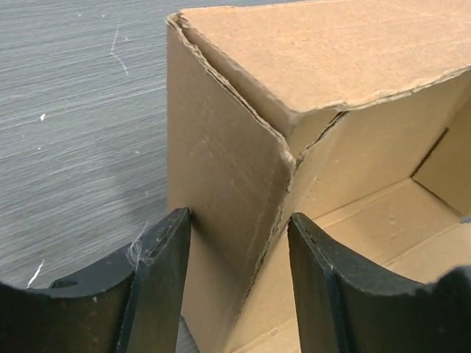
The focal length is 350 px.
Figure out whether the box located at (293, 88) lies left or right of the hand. right
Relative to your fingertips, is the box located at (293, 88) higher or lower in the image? higher
